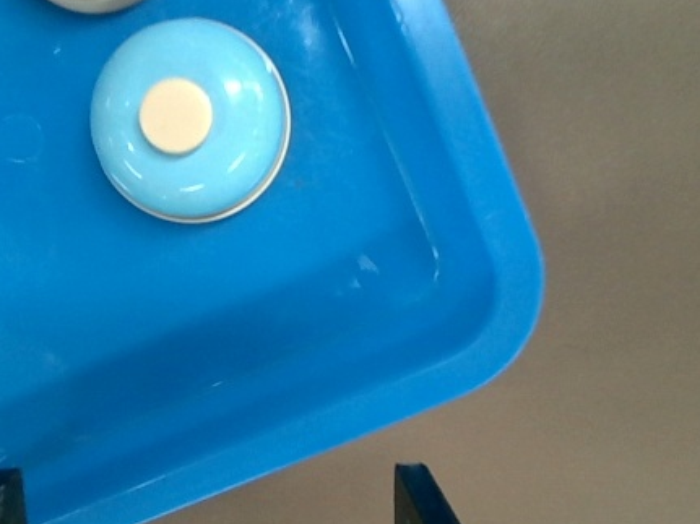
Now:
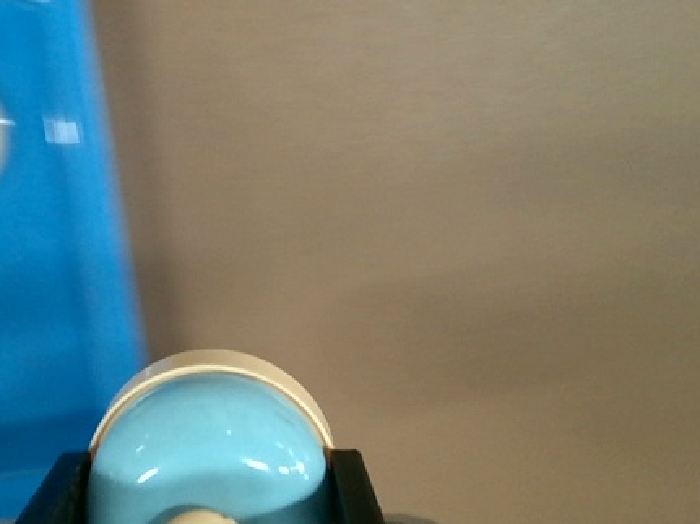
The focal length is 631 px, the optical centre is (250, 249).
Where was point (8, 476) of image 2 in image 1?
[317, 347]
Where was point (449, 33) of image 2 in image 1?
out of view
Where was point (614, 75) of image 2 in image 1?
out of view
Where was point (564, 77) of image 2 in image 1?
out of view
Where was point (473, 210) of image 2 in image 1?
out of view
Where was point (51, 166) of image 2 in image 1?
out of view
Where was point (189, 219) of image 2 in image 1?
out of view
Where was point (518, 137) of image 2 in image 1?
out of view
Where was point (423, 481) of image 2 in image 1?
out of view
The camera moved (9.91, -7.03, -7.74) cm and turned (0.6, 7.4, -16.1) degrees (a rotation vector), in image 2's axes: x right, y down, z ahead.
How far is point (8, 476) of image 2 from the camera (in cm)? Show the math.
In image 1: (317, 347)
Lens distortion: small
Without the rotation = (317, 347) rotated by (-0.6, -7.4, 16.1) degrees = (206, 357)
Shift in x = 206 - 8 = 198 px
Pixels from centre = 206 - 250 = -44 px
Depth = (focal length · move right - pixels from centre · move ahead) / shift = (631 · 9.91 - (-44) · (-7.74)) / 198 = (6253.21 - 340.56) / 198 = 5912.65 / 198 = 29.9 cm
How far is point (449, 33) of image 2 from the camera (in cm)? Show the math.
In image 1: out of view, so can't triangulate
Depth by eye ≈ 28.1 cm
